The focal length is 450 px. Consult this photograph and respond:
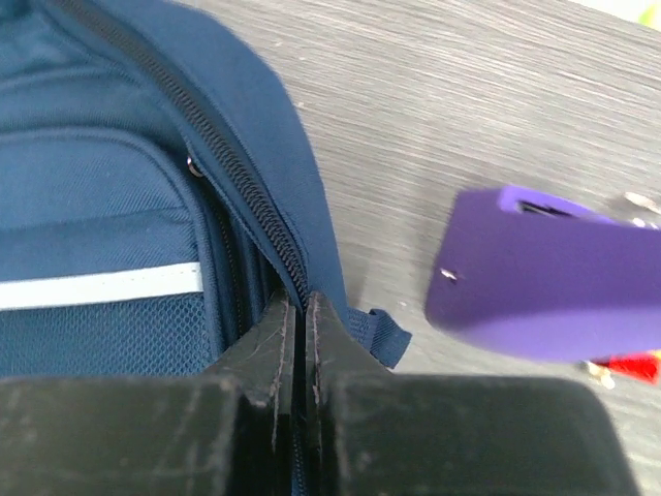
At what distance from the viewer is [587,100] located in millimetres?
357

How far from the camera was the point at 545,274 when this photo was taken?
0.733 ft

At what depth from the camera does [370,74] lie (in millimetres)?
341

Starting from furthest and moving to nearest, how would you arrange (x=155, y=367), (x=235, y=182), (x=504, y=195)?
1. (x=504, y=195)
2. (x=155, y=367)
3. (x=235, y=182)

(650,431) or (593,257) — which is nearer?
(593,257)

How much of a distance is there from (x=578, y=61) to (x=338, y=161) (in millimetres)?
208

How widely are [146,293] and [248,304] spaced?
0.126 feet

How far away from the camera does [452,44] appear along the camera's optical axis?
34.8 centimetres

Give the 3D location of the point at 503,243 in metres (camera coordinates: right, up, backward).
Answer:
(0.100, 0.003, -0.263)

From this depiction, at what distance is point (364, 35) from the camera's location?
1.120ft

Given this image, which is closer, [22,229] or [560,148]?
[22,229]

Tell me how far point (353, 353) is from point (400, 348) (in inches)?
8.43

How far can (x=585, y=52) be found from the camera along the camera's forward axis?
359mm

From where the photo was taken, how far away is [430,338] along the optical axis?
336 mm

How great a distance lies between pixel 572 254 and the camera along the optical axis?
0.211 m

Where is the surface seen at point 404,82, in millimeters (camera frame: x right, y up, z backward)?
(56, 126, -343)

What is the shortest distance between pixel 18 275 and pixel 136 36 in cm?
11.1

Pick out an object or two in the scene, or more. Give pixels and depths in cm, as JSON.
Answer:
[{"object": "bag", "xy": [26, 207], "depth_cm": 18.7}]
